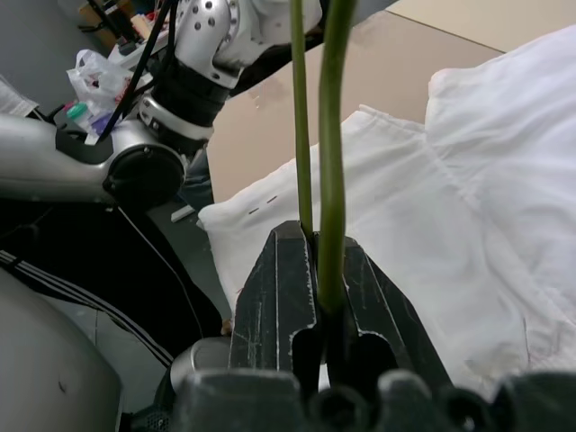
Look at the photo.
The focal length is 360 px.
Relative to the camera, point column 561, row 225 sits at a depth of 20.7 centimetres.
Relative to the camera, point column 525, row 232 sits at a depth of 22.0 centimetres.
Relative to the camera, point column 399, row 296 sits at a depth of 6.6 centimetres.
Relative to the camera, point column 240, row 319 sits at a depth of 6.3 centimetres.
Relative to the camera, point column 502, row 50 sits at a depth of 39.9 centimetres.
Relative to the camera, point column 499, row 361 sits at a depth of 19.0 centimetres.
